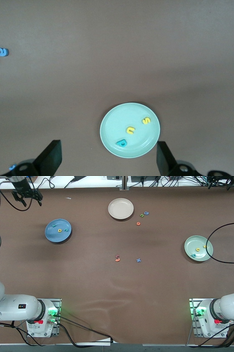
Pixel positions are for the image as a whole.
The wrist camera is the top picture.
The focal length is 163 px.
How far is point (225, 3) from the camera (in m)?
0.484
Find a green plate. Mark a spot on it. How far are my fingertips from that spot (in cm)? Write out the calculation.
Where the fingertips would meet: at (110, 144), depth ≈ 16.4 cm
Green plate: at (116, 126), depth ≈ 54.6 cm
Ahead = object depth − fingertip depth = 54.6 − 16.4 = 38.2 cm
Right of the fingertips ≈ -0.6 cm
Down from the fingertips ≈ 8.0 cm
Total distance = √(ahead² + right² + down²) = √(38.2² + (-0.6)² + 8.0²) = 39.0 cm
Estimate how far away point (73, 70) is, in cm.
50.4
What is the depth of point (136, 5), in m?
0.473
